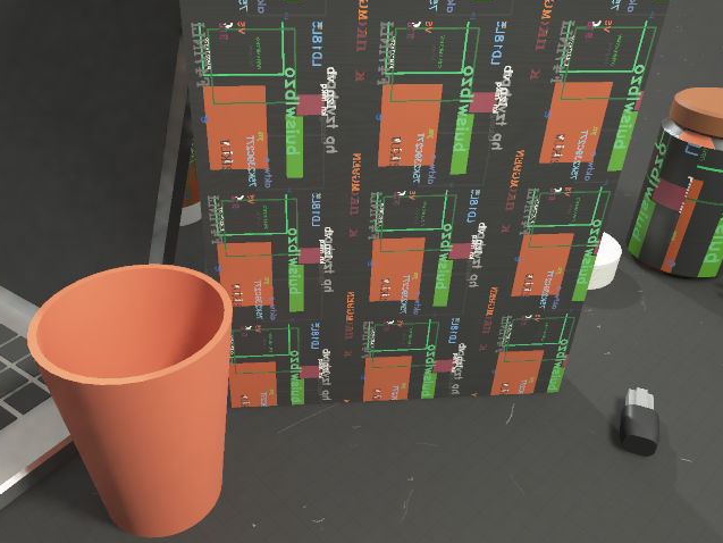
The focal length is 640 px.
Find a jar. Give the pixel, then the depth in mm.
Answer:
(705, 181), 411 mm

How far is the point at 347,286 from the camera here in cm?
29.6

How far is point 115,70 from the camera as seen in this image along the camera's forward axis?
0.997 ft

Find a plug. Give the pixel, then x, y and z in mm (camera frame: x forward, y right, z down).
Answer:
(639,424), at (316, 133, 73)

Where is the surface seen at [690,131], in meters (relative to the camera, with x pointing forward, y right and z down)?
(0.410, 0.204, -0.087)

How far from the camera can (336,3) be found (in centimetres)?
22.8

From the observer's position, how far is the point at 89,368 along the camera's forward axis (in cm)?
26.1

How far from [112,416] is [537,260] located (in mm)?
195

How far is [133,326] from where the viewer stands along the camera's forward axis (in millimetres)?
270

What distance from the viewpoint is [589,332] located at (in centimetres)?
39.8

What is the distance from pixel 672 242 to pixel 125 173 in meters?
0.348

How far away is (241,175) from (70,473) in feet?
0.523

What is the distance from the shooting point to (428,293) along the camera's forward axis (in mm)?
304

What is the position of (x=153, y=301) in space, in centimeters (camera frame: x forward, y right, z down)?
(26.8, -8.8, 1.3)

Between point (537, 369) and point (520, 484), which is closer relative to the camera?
point (520, 484)

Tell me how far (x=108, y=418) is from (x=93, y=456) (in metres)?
0.029

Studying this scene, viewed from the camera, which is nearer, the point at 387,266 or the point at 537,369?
the point at 387,266

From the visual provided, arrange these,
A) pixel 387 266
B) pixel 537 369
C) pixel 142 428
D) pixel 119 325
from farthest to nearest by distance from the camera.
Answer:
pixel 537 369, pixel 387 266, pixel 119 325, pixel 142 428

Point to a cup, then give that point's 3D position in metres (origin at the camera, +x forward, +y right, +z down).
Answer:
[148, 417], at (0.216, -0.073, 0.050)

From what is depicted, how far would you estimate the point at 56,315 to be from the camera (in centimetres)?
24.0
